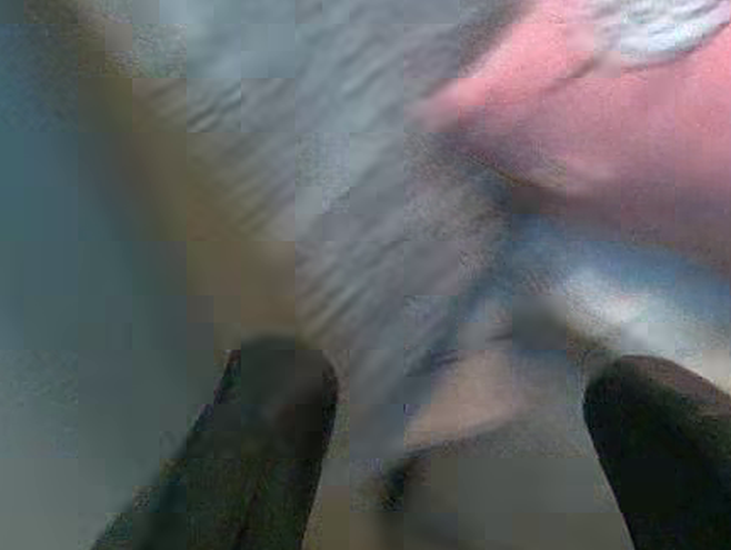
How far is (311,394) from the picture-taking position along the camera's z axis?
0.09 m

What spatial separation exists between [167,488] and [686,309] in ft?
1.04

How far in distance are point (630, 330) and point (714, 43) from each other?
0.14 meters

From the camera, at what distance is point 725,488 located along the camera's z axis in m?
0.07

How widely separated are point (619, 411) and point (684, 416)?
0.73 inches

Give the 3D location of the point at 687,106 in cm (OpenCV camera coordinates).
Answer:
(13.2, -6.9, 27.9)

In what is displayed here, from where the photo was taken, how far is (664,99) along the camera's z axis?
282mm

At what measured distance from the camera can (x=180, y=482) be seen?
0.216 ft

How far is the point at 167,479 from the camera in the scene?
0.223 ft

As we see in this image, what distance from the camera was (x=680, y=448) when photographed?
75 millimetres

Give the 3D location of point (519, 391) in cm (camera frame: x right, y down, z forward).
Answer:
(8.3, 6.3, 36.5)

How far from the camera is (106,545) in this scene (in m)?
0.06

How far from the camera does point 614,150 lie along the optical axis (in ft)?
0.96

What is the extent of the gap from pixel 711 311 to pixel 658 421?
0.28 m

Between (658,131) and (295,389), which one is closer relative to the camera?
(295,389)

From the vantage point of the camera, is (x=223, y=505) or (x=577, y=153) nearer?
(x=223, y=505)

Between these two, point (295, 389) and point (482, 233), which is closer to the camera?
point (295, 389)
